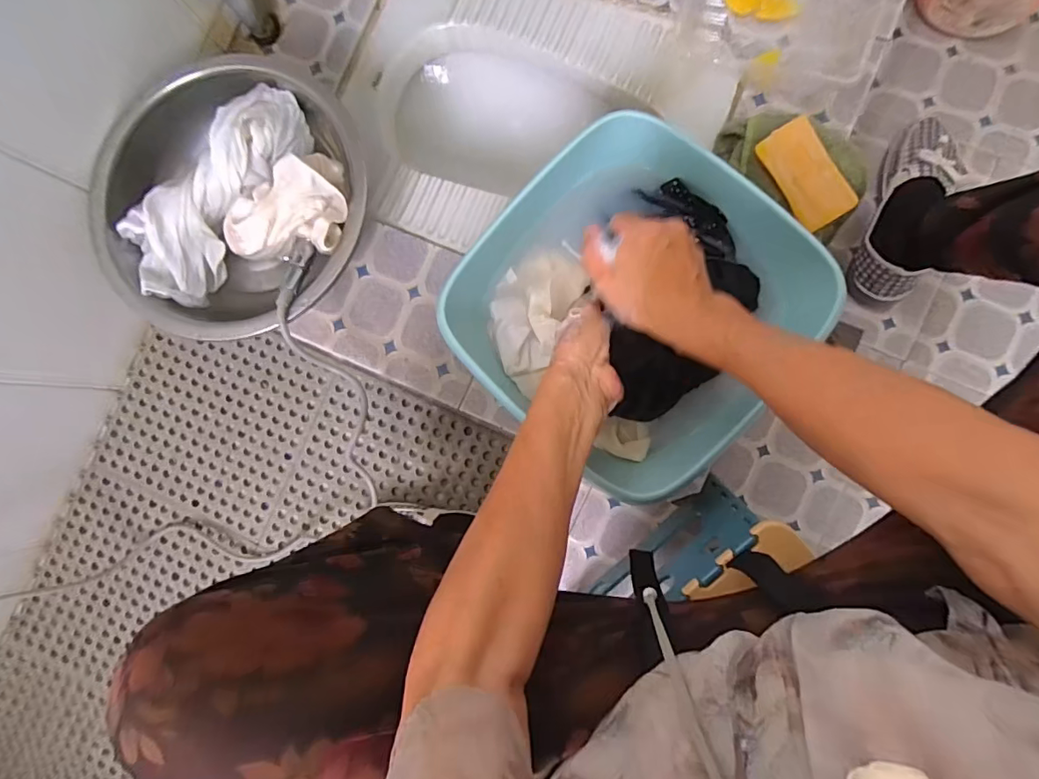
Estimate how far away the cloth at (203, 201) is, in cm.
59.8
